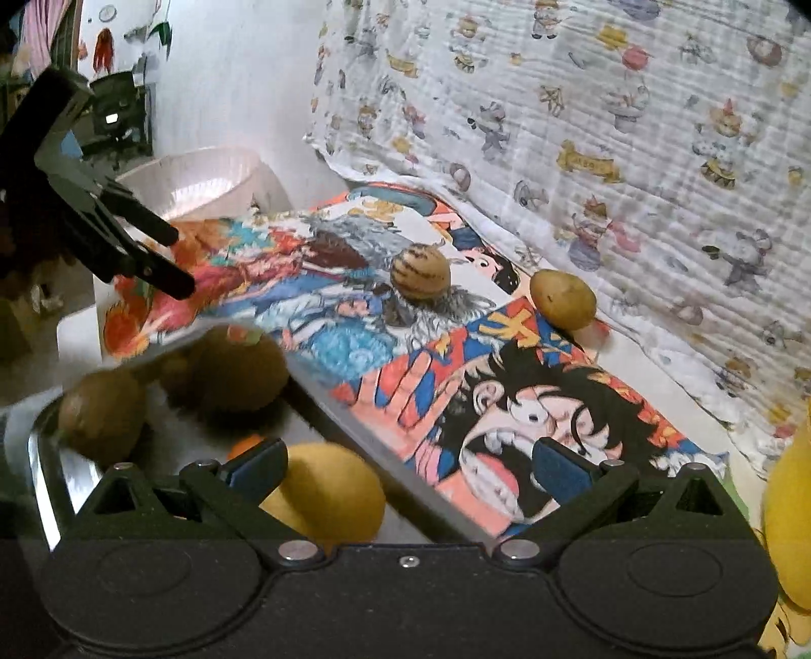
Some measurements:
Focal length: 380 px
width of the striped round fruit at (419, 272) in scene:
2.1 inches
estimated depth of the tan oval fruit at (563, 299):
13.0 inches
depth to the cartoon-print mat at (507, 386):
11.6 inches
